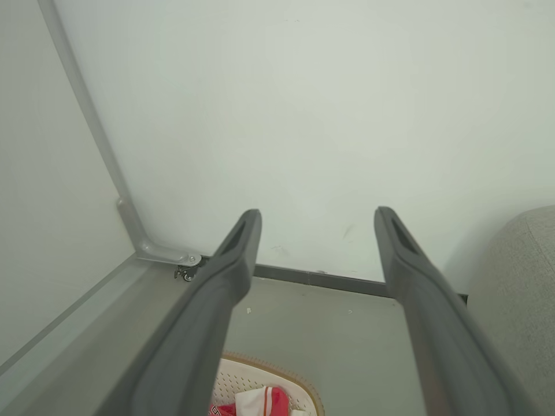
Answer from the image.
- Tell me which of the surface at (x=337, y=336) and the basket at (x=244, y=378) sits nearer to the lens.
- the basket at (x=244, y=378)
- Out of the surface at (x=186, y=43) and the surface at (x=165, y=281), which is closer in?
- the surface at (x=186, y=43)
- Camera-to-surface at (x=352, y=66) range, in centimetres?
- about 45.7 centimeters
